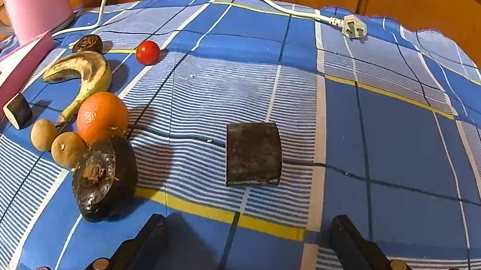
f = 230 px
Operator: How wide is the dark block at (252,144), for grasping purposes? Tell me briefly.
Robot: It measures about 2.6 cm.
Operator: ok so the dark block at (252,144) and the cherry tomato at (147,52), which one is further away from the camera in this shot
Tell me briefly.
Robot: The farther one is the cherry tomato.
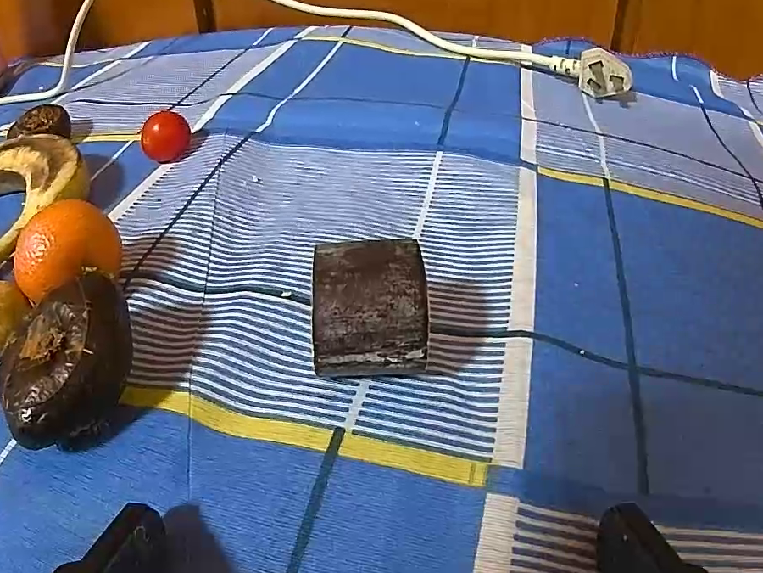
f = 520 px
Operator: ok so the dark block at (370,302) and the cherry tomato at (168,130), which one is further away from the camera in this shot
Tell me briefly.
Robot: The farther one is the cherry tomato.
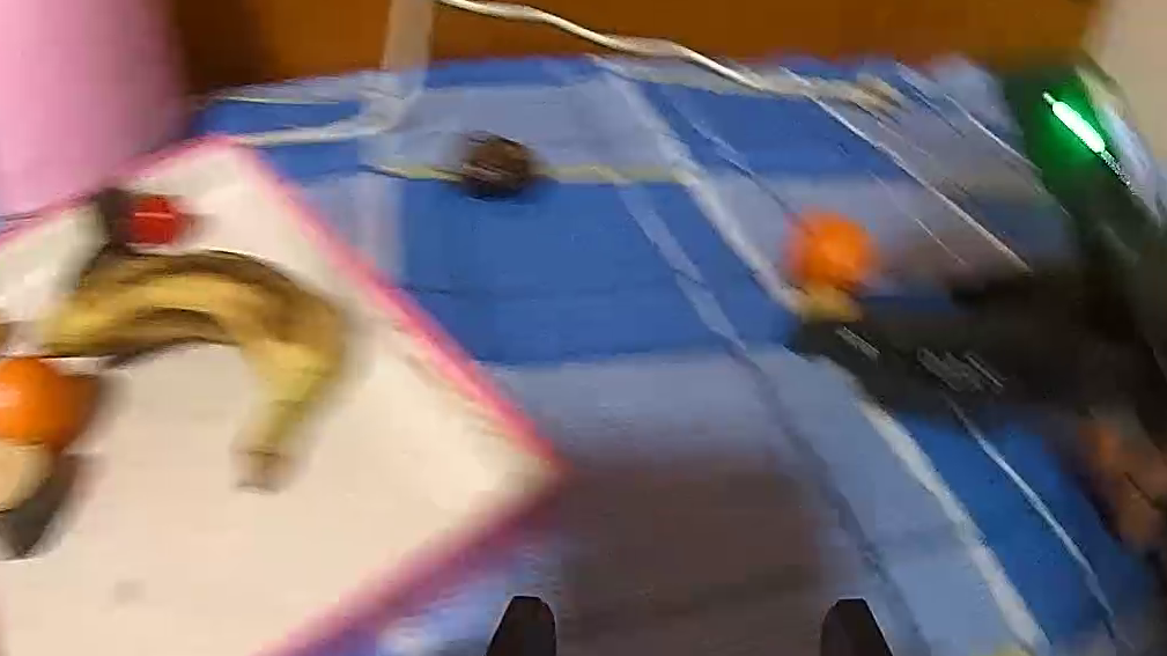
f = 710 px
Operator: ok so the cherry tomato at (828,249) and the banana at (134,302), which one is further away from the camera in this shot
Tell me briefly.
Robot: The farther one is the cherry tomato.
